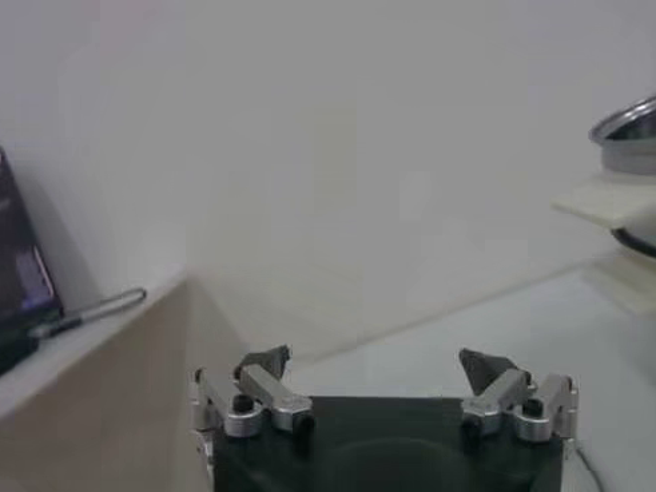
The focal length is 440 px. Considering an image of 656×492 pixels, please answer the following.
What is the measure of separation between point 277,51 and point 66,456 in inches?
29.22

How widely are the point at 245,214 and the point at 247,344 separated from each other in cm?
19.9

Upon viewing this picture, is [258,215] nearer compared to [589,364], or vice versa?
[589,364]

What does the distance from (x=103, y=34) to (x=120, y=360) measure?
471 millimetres

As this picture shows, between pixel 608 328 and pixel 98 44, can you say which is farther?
pixel 98 44

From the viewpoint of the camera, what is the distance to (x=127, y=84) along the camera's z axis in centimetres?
60.6

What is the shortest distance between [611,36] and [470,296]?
1.214 ft

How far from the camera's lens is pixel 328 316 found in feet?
2.128

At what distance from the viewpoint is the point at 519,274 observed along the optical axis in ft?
1.957

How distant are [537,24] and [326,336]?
49.8 cm

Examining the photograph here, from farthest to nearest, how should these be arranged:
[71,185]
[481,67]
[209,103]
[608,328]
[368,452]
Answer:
[71,185], [209,103], [481,67], [608,328], [368,452]

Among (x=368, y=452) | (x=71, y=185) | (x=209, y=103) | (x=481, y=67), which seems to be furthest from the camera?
(x=71, y=185)

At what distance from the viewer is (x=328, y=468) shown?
0.127 metres

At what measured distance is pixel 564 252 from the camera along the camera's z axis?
0.580m

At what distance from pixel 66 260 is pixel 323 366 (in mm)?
418

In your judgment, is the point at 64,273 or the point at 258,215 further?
the point at 64,273

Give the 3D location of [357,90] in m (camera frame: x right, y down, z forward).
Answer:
(0.039, -0.201, 0.566)

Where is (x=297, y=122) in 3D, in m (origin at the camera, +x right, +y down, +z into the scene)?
(-0.040, -0.163, 0.587)

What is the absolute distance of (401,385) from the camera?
1.647ft

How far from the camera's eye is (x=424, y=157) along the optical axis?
576 mm

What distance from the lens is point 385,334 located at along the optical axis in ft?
2.103

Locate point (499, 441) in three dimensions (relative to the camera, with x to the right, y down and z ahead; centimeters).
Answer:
(5.6, 6.4, 13.8)

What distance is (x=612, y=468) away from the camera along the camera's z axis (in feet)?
0.968
